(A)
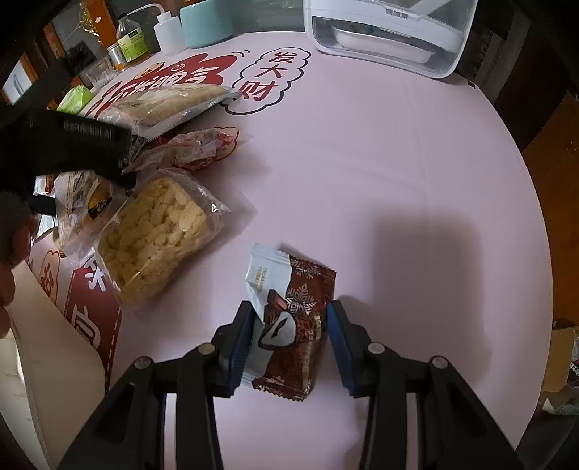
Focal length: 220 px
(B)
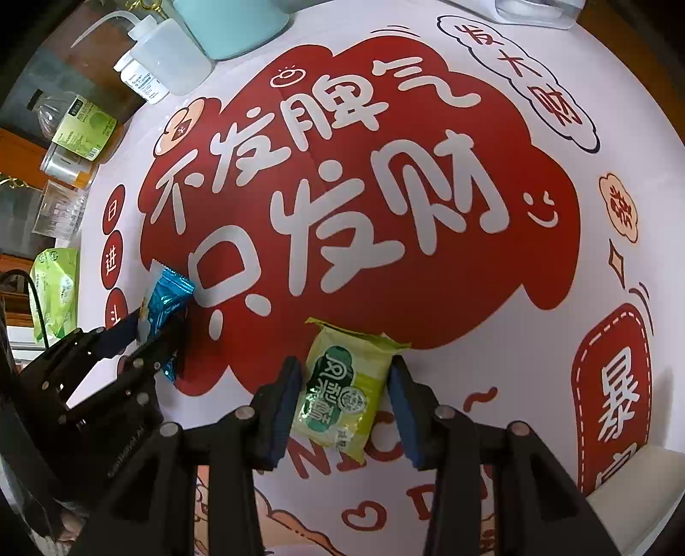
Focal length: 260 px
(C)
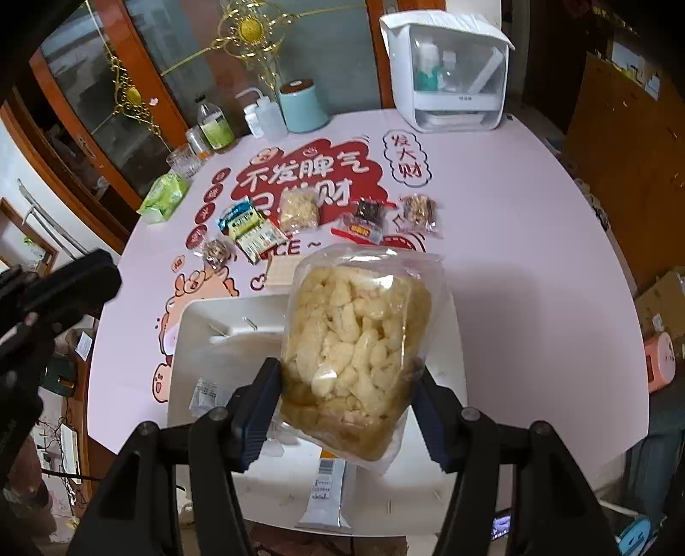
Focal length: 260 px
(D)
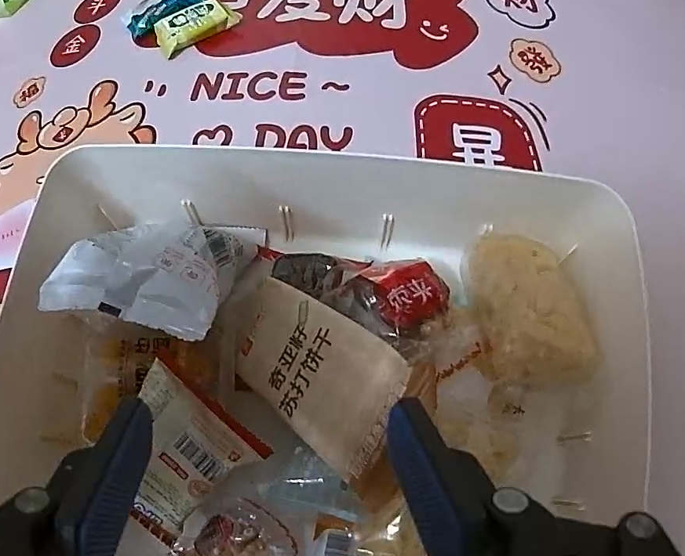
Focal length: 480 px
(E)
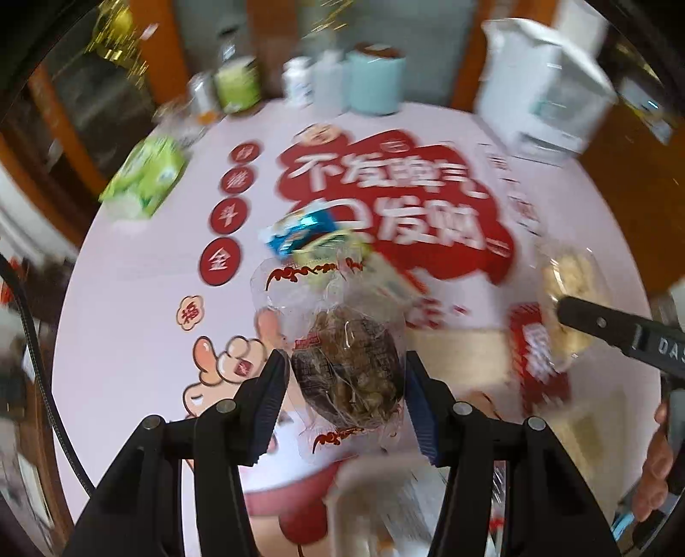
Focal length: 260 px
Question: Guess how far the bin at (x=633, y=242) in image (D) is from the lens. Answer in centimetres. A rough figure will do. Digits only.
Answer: 21

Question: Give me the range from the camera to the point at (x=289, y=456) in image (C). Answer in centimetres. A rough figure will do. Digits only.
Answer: 27

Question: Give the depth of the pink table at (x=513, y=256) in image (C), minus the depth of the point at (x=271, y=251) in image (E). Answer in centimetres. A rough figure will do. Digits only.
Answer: 6

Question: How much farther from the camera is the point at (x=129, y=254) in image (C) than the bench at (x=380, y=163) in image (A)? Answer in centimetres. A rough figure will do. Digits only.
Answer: 35

